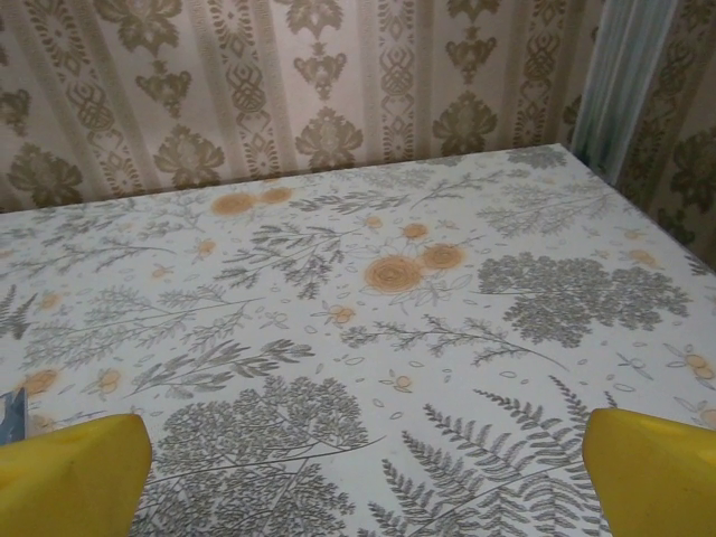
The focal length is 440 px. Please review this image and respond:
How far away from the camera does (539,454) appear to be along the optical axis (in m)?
0.209

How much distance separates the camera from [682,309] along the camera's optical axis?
0.903 feet

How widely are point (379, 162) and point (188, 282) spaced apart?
0.778 ft

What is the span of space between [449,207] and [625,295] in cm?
15.4

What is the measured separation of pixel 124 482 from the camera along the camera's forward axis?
0.085 meters

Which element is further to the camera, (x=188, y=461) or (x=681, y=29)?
(x=681, y=29)

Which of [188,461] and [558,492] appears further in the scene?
[188,461]

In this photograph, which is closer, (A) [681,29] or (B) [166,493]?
(B) [166,493]

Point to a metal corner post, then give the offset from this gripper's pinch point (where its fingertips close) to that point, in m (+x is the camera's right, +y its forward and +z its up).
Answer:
(627, 78), offset (0.254, 0.322, 0.217)

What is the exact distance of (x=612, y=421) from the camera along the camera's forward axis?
0.276 ft

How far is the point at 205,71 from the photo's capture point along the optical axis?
1.273 ft

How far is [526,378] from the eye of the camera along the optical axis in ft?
0.797

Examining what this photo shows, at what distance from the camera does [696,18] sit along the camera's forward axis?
13.78 inches

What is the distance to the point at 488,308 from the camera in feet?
0.941

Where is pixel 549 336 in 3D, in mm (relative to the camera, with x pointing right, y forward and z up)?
(115, 265, -41)

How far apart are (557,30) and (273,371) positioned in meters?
0.400

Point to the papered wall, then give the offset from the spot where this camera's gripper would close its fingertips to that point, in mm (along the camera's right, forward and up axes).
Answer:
[313, 78], offset (-45, 311, 211)

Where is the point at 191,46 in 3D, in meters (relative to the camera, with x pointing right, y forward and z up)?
(-0.147, 0.375, 0.192)

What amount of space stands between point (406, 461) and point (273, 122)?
0.335 meters
